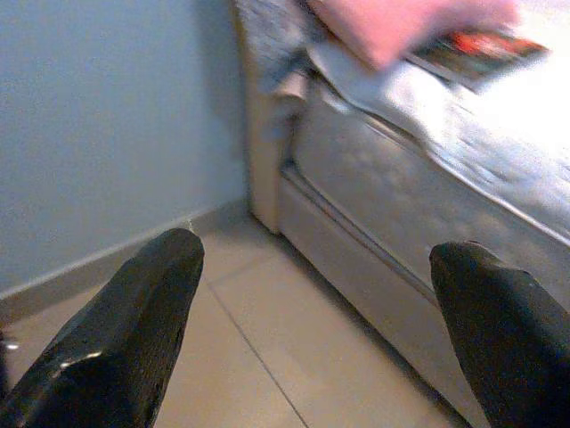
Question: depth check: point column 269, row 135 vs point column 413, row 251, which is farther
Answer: Point column 269, row 135.

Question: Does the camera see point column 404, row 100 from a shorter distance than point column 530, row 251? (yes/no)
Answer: No.

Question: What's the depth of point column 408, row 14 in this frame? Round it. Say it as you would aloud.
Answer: Fifty-seven centimetres.

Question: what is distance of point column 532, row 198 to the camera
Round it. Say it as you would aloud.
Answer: Forty-five centimetres.

